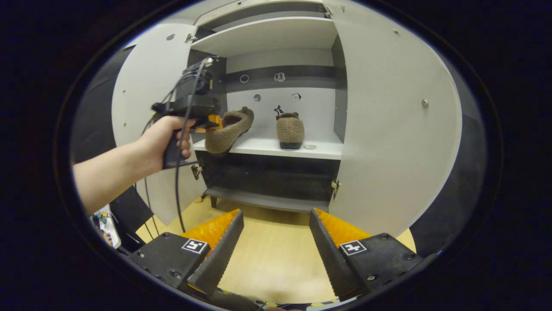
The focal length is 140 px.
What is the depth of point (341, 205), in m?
0.26
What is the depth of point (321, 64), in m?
0.42
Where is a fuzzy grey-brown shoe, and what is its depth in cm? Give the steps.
Position in the image: (290, 128)
Edge pixels: (276, 131), (304, 130)
Size in pixels = √((304 − 276)² + (131 − 130)²) = 28 px
Physical size ≈ 6.9 cm
Distance from the camera = focal length × physical size / size in pixels = 140 × 6.9 / 28 = 34.5 cm
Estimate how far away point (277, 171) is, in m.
0.57
